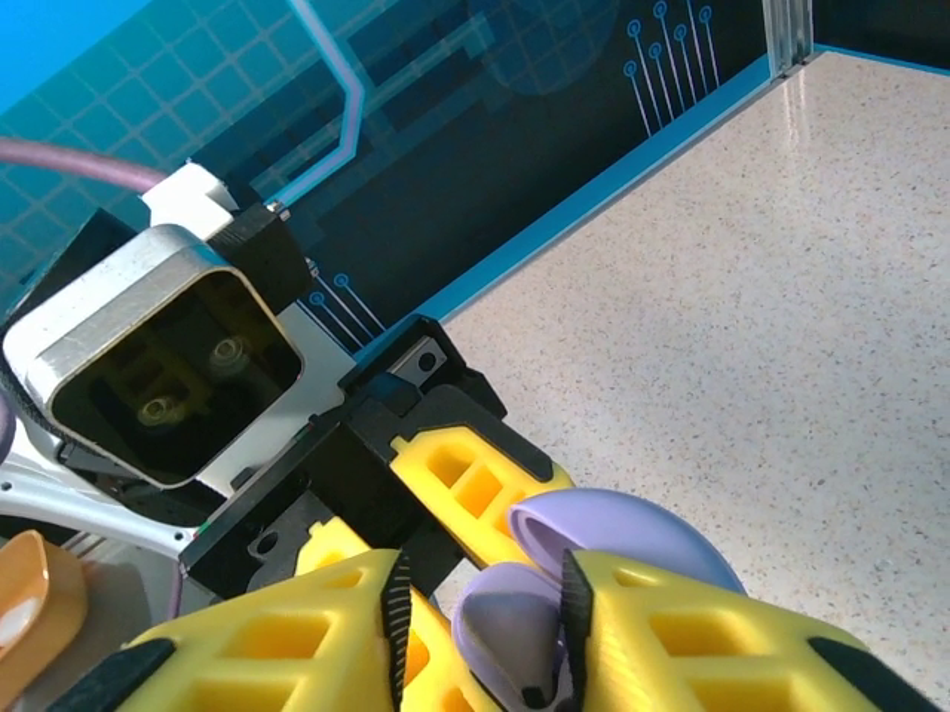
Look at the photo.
Q1. Viewed in portrait after an anticlockwise quarter-turn, does the open lid lie toward the bottom or top?
a. top
b. bottom
A1. a

Q2. Would turning the camera right swing it toward or away from the open lid?
a. away from
b. toward
A2. b

